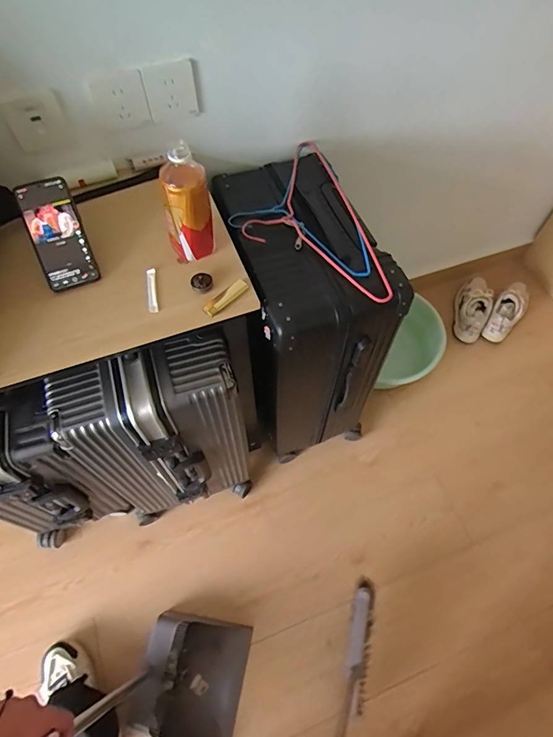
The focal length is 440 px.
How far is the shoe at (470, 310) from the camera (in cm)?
146.9
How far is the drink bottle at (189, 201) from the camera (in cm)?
65.1
